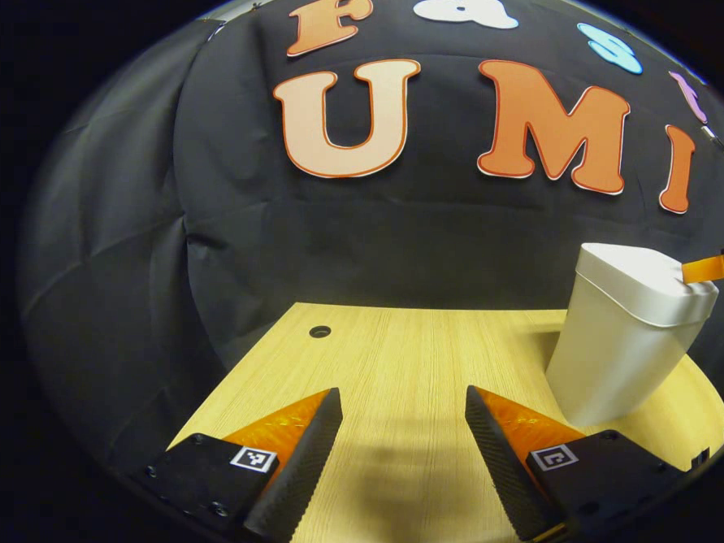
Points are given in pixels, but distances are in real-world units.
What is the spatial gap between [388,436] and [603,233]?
0.668 m

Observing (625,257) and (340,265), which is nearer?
(625,257)

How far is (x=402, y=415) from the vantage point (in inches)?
14.99

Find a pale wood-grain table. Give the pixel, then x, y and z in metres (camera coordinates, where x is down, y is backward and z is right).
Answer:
(404, 358), at (0.217, -0.539, 0.089)

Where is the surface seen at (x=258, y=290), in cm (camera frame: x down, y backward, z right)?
(5.9, -70.4, -29.7)

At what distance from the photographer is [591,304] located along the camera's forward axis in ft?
0.916

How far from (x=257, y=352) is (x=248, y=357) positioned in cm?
2.8

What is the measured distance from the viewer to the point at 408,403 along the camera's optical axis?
409mm

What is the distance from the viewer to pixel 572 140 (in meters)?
0.347

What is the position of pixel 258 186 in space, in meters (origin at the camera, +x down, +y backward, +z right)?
(-0.245, -0.602, -0.272)

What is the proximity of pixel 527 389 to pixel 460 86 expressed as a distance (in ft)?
2.349

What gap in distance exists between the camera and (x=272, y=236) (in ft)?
2.159

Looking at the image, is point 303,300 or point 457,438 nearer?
point 457,438

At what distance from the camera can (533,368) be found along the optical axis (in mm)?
442

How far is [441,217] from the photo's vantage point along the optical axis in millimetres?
541

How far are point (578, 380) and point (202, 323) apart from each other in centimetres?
85.5

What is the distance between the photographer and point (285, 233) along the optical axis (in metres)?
0.650

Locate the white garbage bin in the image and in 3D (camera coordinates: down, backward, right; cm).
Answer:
[619, 349], at (11.6, -19.7, 32.9)

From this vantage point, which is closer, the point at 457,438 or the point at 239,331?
the point at 457,438
